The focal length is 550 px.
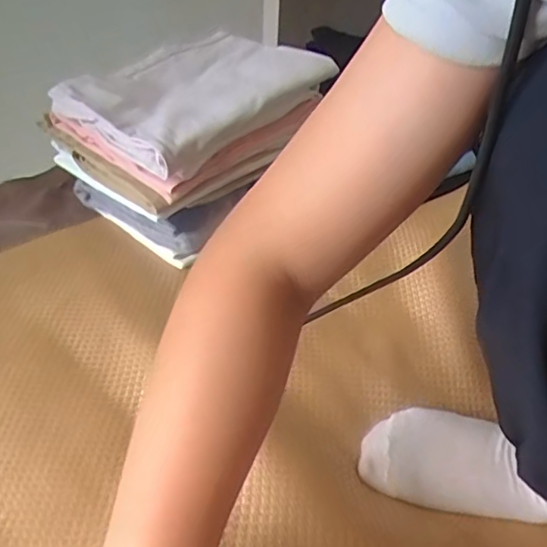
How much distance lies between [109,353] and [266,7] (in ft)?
4.219

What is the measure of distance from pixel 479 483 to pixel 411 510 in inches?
2.23

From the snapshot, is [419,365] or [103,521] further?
[419,365]

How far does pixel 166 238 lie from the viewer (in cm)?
59.4

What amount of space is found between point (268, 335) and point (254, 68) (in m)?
0.419

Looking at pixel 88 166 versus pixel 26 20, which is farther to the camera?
pixel 88 166

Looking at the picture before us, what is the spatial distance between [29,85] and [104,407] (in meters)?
0.328

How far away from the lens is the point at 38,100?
58.9cm

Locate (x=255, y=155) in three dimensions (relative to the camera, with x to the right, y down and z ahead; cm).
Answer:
(-1.9, -12.6, 59.1)

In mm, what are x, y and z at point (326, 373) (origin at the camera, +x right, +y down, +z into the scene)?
(48, 92, 509)

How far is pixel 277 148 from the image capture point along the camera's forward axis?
611mm

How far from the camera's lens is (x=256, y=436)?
0.275 metres

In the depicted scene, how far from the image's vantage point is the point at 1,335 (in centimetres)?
50.6

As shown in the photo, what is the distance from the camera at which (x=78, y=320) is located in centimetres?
52.8

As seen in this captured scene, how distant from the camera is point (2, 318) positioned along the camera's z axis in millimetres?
520

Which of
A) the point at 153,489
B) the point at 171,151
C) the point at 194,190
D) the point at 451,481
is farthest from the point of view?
the point at 194,190

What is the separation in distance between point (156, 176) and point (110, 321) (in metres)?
0.145

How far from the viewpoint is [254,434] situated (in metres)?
0.274

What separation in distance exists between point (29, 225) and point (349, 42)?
1.418 ft

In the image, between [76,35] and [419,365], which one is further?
[419,365]

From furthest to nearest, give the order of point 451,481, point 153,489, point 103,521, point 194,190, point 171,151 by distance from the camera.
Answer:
point 194,190 > point 171,151 > point 451,481 > point 103,521 > point 153,489

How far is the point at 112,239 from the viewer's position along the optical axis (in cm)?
63.2

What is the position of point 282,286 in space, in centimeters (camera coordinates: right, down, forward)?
(0.4, 0.7, 27.3)
